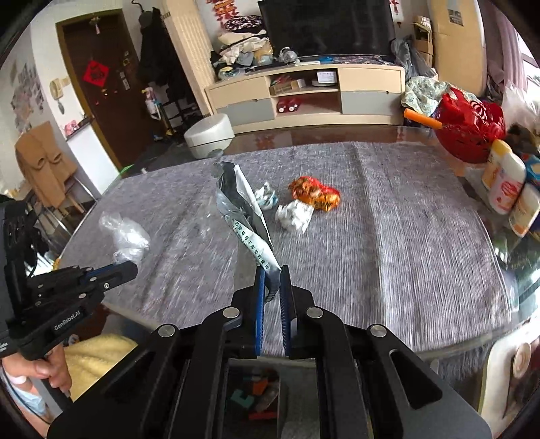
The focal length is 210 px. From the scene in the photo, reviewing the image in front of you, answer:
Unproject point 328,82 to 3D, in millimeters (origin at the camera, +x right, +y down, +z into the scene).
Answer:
(412, -980, 1174)

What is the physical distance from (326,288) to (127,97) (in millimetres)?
2759

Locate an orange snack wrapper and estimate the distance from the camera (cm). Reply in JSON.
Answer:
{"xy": [316, 192], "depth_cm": 27.3}

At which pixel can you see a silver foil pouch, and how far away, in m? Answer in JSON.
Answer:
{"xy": [243, 211], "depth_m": 0.126}

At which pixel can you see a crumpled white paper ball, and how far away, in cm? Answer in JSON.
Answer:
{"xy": [294, 216], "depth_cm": 25.7}

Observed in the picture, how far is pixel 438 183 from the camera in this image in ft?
0.897

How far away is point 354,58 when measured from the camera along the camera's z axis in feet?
3.660

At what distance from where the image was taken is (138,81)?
1616 millimetres

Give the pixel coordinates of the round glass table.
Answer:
[477,194]

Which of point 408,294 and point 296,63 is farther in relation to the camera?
point 296,63

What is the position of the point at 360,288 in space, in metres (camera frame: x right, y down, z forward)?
(0.099, 0.072, 0.204)

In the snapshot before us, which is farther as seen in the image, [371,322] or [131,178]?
[131,178]

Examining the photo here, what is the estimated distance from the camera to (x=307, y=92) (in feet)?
4.191

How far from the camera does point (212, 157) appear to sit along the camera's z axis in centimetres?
50.3

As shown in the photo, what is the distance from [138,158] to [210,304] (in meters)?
2.432

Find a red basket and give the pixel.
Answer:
(469, 128)

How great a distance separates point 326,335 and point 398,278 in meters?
0.184

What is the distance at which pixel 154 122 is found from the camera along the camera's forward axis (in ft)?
6.474

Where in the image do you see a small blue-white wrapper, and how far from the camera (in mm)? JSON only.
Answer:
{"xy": [267, 198], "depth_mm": 311}

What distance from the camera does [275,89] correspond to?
4.311 feet

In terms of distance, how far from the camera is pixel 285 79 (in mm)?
1288

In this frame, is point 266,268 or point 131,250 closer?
point 266,268

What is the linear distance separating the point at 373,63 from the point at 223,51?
1189 mm
